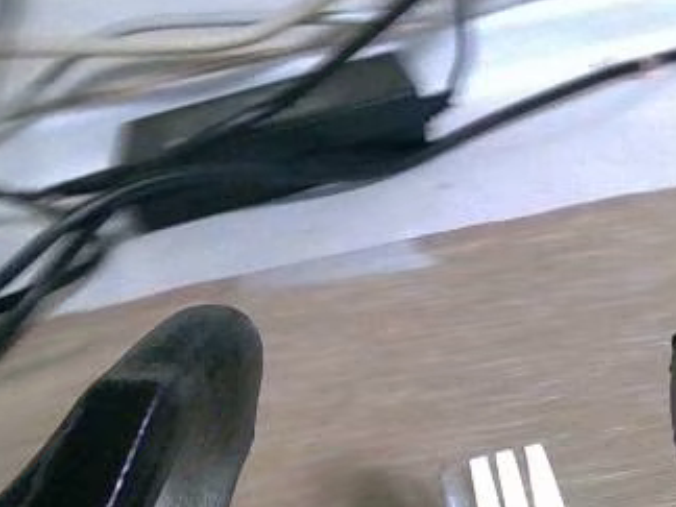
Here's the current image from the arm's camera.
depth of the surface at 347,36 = 14.1 inches
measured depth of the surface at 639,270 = 10.1 inches
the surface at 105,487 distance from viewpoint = 2.6 inches
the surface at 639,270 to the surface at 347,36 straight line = 6.6 inches
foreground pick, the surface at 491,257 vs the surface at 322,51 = the surface at 491,257
